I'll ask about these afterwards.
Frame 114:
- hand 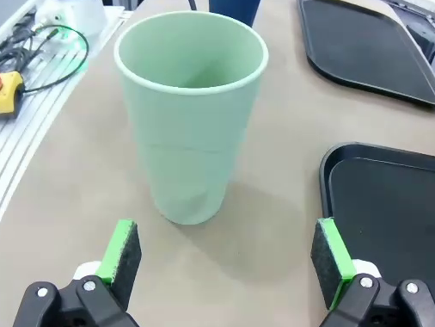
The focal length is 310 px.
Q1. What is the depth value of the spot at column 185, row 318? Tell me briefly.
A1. Roughly 22.3 cm.

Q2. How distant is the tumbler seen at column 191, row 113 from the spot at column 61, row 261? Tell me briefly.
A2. 18.8 cm

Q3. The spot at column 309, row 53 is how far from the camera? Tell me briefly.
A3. Depth: 44.3 cm.

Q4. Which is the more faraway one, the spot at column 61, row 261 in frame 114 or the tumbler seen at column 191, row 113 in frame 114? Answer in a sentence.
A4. The more distant is the spot at column 61, row 261 in frame 114.

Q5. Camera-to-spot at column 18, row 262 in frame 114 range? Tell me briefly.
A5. Approximately 23.2 cm.

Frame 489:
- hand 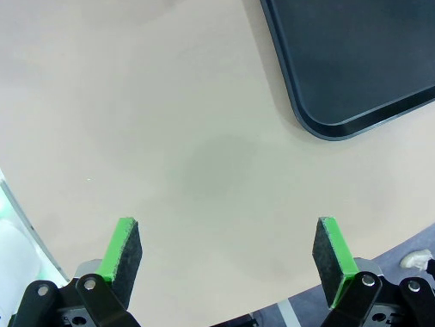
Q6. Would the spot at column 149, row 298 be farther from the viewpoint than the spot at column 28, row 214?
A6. yes

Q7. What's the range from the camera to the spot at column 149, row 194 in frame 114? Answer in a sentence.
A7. It's roughly 28.9 cm from the lens.

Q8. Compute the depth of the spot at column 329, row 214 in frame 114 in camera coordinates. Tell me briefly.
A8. Looks like 27.7 cm.

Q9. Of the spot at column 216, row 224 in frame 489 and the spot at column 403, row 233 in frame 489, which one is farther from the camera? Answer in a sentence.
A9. The spot at column 403, row 233 in frame 489 is more distant.

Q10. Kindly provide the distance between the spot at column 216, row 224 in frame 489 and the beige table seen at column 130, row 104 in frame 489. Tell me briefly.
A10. Around 16.4 cm.

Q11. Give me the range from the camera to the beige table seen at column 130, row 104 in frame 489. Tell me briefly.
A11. About 28.7 cm.

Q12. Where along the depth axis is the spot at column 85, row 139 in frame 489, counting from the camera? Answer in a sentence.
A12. The camera is 29.1 cm from the spot at column 85, row 139 in frame 489.

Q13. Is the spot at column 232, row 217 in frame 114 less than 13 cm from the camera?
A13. no

